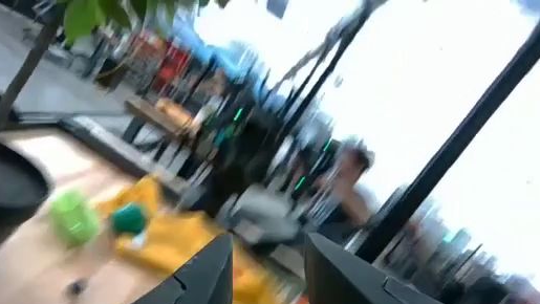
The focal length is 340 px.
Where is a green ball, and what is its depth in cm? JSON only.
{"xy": [128, 216], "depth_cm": 50.4}
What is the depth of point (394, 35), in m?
2.68
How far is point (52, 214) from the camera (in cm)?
42.5
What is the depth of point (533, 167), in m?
2.43
